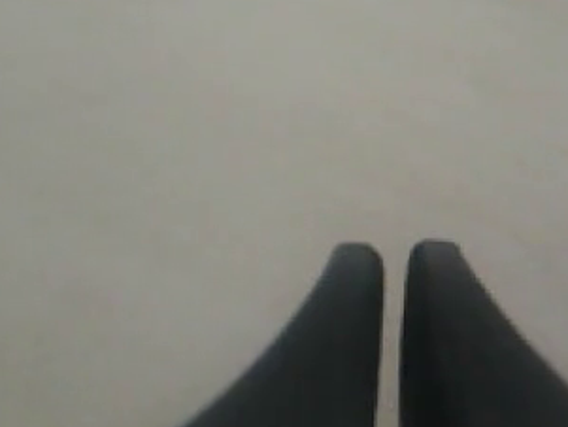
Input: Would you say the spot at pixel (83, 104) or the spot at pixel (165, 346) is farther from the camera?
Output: The spot at pixel (83, 104)
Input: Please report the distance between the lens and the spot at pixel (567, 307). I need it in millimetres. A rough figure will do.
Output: Approximately 374 mm
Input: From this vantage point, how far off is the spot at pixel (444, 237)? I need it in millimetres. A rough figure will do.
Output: Approximately 395 mm
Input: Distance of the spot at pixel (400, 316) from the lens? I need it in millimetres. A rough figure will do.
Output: Approximately 111 mm
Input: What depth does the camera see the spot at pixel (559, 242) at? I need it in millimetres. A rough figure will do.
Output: Approximately 402 mm
